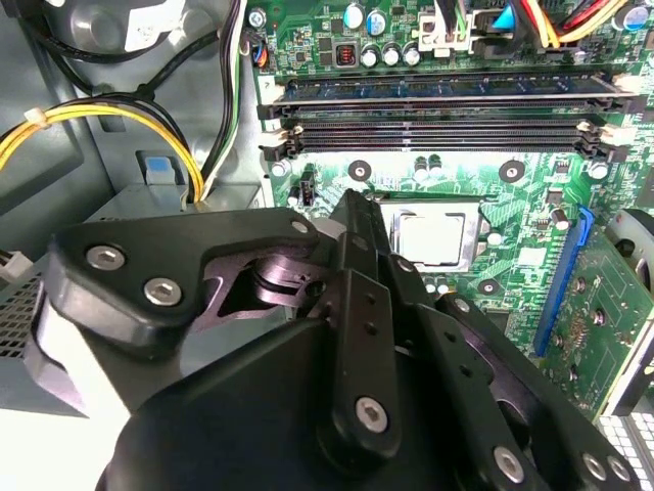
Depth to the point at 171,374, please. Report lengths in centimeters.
Roughly 7 cm from the viewpoint.
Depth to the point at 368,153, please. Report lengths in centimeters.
Roughly 20 cm from the viewpoint.
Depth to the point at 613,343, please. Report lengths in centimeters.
Roughly 17 cm from the viewpoint.
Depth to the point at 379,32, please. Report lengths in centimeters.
Roughly 17 cm from the viewpoint.
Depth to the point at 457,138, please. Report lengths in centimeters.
Roughly 19 cm from the viewpoint.
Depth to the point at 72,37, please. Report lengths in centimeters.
Roughly 20 cm from the viewpoint.
